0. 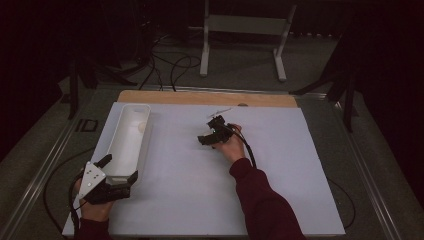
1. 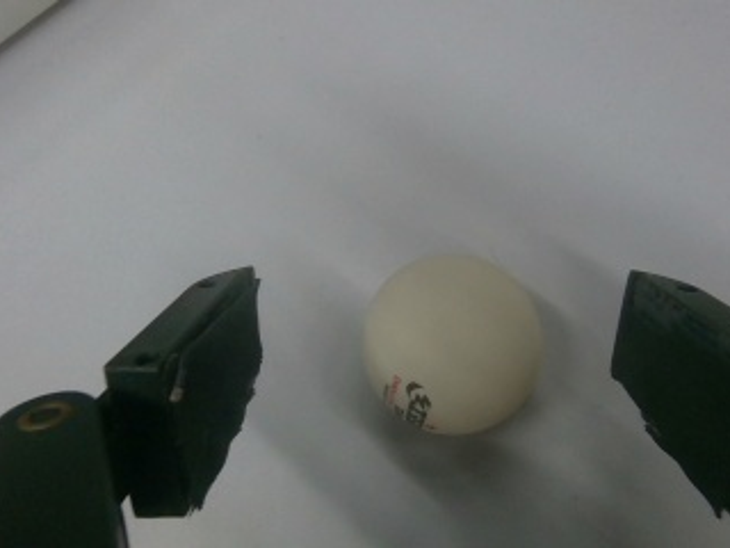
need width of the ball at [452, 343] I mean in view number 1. 3.7 cm
